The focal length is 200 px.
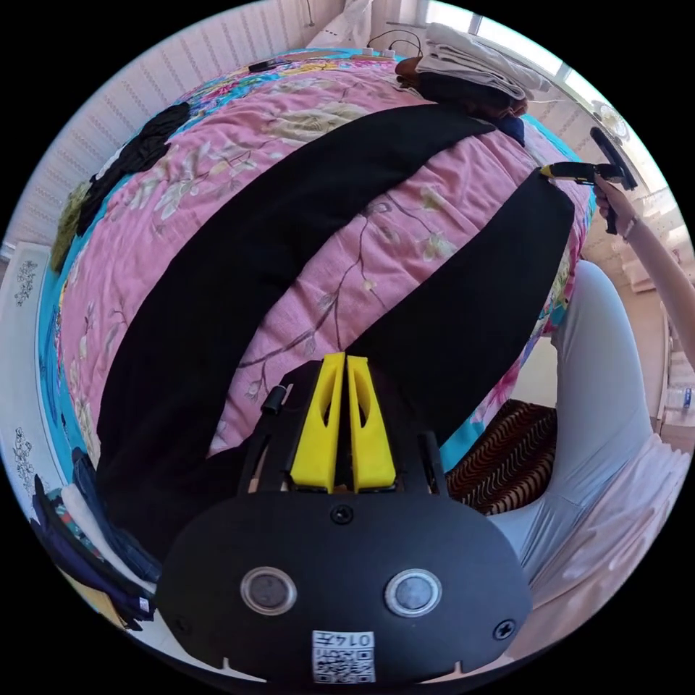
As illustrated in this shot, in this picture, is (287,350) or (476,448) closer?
(287,350)

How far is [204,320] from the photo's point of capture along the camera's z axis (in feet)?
0.618

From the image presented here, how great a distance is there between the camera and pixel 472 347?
0.203 meters

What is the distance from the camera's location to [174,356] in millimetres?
186

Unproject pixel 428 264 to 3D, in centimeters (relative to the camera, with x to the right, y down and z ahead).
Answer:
(8.9, -10.3, 21.0)

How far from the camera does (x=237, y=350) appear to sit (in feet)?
0.630

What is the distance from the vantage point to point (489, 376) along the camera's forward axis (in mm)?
210

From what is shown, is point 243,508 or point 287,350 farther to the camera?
point 287,350

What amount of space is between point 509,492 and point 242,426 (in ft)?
1.698

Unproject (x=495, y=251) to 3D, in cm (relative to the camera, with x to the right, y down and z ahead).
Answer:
(18.9, -13.5, 20.6)

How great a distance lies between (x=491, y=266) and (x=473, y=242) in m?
0.038

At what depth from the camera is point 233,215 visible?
0.639ft

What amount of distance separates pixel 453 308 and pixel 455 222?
0.408ft

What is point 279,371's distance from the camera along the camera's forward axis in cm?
19.9

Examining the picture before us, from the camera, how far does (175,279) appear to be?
186 mm

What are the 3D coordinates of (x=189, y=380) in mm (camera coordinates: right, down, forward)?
(-181, 28, 186)

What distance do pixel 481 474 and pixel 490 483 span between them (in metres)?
0.043

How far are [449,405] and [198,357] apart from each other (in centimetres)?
28.6

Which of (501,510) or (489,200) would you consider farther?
(501,510)

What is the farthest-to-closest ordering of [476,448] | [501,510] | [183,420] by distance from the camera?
[476,448] → [501,510] → [183,420]

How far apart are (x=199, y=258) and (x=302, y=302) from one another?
5.76 inches

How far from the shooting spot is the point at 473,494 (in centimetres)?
36.8

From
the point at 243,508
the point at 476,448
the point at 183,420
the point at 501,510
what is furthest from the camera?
the point at 476,448
